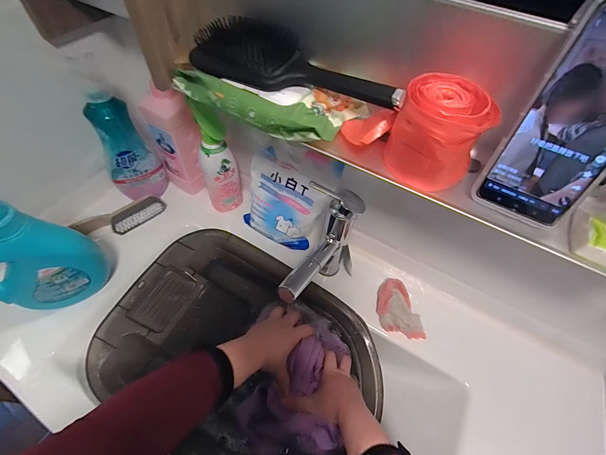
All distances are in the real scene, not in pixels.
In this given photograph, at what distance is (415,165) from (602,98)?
0.143 m

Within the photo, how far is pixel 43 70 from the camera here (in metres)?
0.518

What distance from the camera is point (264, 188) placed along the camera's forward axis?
573 millimetres

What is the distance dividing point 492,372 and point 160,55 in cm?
71.8

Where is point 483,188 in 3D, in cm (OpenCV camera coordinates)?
(17.5, -3.8, 28.8)

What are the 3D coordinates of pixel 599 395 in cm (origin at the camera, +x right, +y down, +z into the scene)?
(48.5, 27.5, 48.5)

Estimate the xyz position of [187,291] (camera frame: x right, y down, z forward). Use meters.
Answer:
(-0.216, 0.119, 0.554)

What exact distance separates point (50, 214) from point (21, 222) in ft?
0.847

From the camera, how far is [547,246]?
0.274m

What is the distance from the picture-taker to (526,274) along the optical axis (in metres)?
0.498

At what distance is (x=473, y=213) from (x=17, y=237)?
1.807 ft

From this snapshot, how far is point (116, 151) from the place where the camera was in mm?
558

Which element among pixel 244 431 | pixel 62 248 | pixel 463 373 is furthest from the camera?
pixel 463 373

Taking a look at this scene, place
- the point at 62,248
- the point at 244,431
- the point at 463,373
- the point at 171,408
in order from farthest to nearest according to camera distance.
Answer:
the point at 463,373
the point at 244,431
the point at 62,248
the point at 171,408

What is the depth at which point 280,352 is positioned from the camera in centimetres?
46.5

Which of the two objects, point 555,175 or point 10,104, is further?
point 10,104

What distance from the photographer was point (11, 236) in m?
0.383

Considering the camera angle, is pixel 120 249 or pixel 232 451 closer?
pixel 232 451

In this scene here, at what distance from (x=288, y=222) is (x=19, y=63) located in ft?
1.692

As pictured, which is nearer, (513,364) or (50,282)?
(50,282)

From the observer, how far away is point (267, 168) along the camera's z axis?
54.8cm

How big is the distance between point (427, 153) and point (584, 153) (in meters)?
0.124

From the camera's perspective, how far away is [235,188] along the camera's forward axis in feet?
2.021
